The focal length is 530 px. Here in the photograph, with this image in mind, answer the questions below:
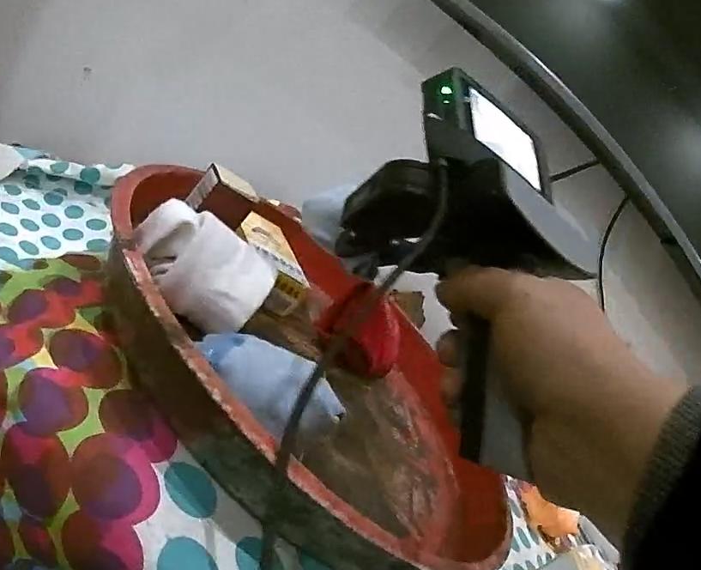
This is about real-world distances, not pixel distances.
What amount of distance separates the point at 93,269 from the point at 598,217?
554 millimetres

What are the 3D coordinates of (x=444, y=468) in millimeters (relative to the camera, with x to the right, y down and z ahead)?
(78, 137, 393)

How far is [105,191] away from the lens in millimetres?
575

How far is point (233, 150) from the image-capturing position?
2.060 ft

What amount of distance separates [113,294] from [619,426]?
0.708 feet

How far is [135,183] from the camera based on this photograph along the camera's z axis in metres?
0.273

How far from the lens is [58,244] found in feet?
1.666

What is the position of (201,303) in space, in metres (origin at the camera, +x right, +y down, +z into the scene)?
(-0.073, 0.008, 0.253)

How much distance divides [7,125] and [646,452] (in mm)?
822

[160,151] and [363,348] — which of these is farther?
[160,151]

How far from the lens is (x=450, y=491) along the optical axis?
1.215 ft

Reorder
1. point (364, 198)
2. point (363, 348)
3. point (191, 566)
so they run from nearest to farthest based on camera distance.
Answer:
point (191, 566) → point (364, 198) → point (363, 348)

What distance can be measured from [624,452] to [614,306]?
52.3 cm

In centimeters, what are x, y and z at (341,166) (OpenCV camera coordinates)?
(-0.5, -14.1, 62.0)

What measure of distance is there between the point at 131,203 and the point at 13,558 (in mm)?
188

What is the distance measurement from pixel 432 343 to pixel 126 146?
0.463 metres

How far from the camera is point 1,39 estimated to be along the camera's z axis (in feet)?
2.000

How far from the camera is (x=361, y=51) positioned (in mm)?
584

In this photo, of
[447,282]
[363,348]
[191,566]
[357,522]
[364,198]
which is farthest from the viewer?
[363,348]

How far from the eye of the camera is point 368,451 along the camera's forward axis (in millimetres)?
320

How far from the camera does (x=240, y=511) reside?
197 mm

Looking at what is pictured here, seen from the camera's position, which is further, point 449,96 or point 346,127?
point 346,127

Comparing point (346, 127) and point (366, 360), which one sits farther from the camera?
point (346, 127)
